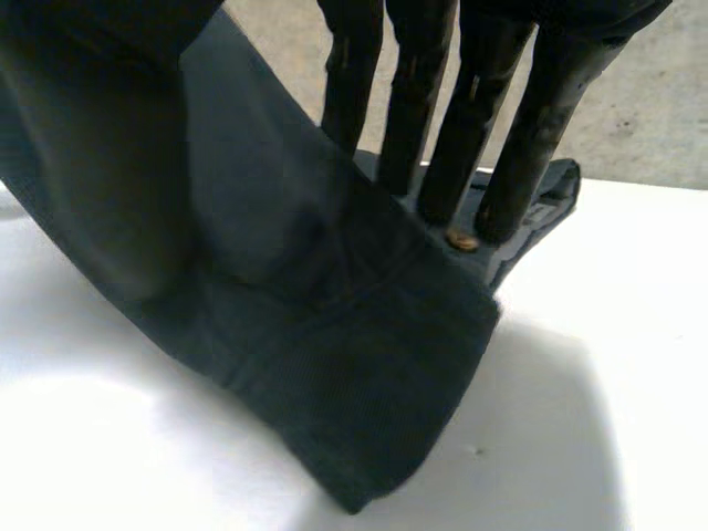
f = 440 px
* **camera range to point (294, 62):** 78.5 centimetres
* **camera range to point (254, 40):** 81.0 centimetres
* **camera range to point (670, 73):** 54.7 centimetres
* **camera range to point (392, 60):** 70.4 centimetres
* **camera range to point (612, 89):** 58.0 centimetres
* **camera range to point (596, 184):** 56.3 centimetres
